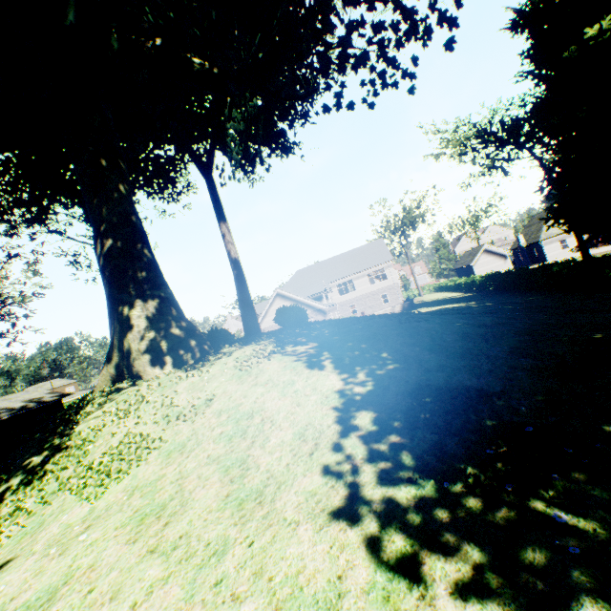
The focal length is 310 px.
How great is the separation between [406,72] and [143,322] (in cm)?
1366

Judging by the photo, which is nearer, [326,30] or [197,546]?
[197,546]

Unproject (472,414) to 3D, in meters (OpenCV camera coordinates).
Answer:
(2.59, 1.70, 4.75)

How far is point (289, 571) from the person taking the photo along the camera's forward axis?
2920 mm

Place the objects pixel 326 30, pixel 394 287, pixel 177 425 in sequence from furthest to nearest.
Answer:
pixel 394 287
pixel 326 30
pixel 177 425

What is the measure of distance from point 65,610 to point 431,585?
148 inches

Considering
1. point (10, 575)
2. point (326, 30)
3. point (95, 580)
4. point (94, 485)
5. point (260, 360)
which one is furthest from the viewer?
point (326, 30)

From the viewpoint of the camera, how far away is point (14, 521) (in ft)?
18.1

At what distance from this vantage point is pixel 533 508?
290cm

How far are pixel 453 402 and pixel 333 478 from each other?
95.6 inches

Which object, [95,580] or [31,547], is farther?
[31,547]

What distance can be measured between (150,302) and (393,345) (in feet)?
27.7

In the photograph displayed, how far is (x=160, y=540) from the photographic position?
379cm

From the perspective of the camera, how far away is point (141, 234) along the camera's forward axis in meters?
11.3

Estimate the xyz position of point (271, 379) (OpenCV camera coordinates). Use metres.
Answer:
(-0.85, 1.87, 7.71)

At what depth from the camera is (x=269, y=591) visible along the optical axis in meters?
2.78

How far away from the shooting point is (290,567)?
296 centimetres

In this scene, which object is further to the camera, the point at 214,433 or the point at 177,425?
the point at 177,425

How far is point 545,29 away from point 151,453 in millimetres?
36019

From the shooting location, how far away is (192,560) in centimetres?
338

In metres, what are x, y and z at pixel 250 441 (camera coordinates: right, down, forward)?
(-1.00, 2.48, 5.58)

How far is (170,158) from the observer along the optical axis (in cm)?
1956

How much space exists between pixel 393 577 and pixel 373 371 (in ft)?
15.4
